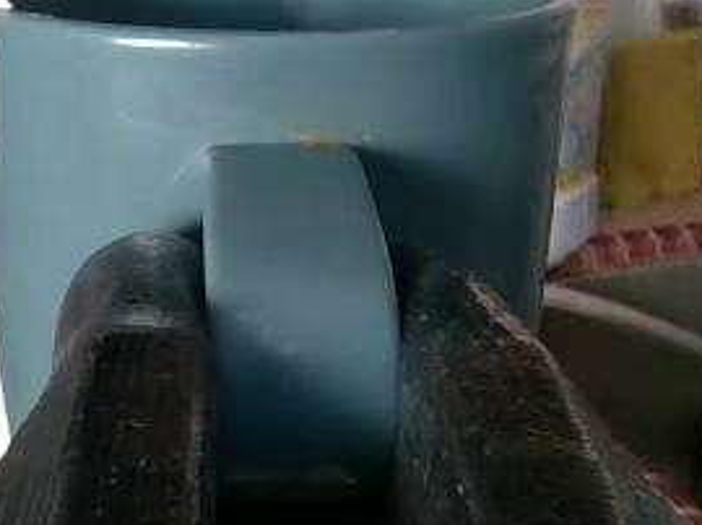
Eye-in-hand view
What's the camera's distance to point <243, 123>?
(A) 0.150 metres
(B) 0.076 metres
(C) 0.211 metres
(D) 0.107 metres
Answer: D
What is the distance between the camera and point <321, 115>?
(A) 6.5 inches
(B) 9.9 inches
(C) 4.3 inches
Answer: C
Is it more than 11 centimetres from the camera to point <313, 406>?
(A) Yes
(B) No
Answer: B
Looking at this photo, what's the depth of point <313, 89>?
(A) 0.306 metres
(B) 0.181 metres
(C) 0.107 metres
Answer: C
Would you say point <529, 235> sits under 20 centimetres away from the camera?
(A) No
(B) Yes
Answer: B
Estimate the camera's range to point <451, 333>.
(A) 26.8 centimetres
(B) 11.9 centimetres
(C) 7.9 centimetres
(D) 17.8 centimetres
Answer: C
